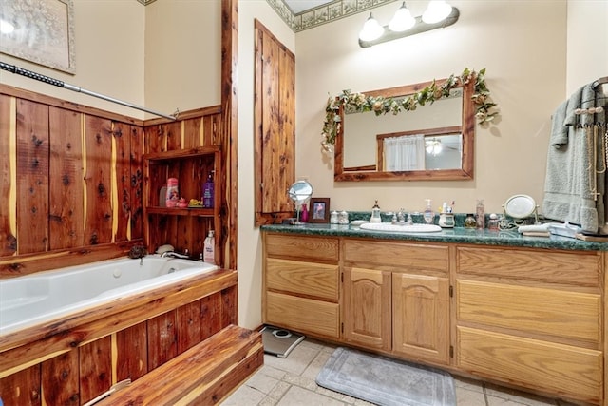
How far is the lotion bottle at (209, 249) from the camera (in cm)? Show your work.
Edges: (210, 229), (210, 263)
Real span ≈ 24.6 cm
Span in the image = 263 − 229 = 34 px
Focal length ≈ 270 px
Depth = focal length × real span / span in the image = 270 × 24.6 / 34 = 195.4 cm
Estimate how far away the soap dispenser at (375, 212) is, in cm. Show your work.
Edges: (376, 199), (376, 222)
Real span ≈ 18.7 cm
Span in the image = 222 − 199 = 23 px
Depth = focal length × real span / span in the image = 270 × 18.7 / 23 = 219.5 cm
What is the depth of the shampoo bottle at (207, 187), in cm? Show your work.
Edges: (210, 171), (209, 207)
Real span ≈ 26.8 cm
Span in the image = √((210 − 209)² + (207 − 171)²) = 36 px
Depth = focal length × real span / span in the image = 270 × 26.8 / 36 = 201.0 cm
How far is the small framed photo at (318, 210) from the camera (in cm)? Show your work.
Edges: (319, 197), (319, 223)
Real span ≈ 23.2 cm
Span in the image = 223 − 197 = 26 px
Depth = focal length × real span / span in the image = 270 × 23.2 / 26 = 240.9 cm
